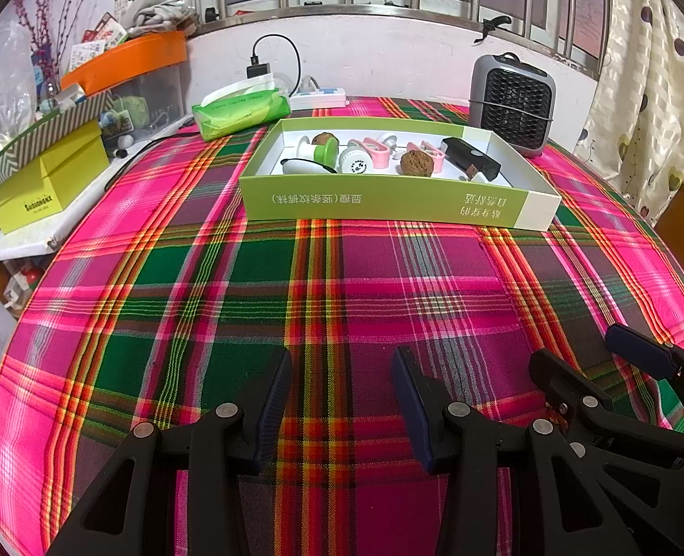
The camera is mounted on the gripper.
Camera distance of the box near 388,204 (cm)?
18.6
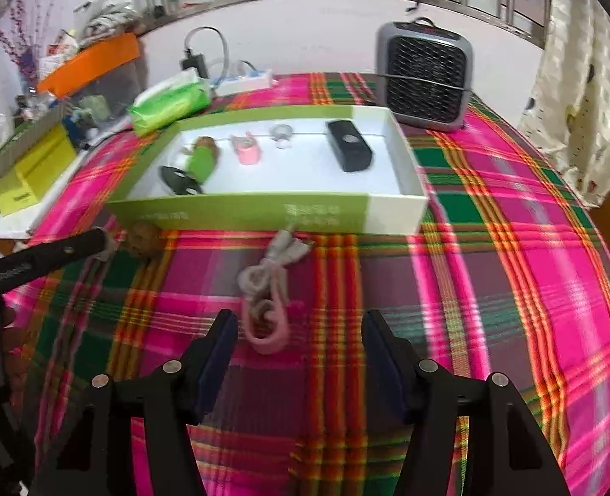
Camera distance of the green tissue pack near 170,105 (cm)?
33.3
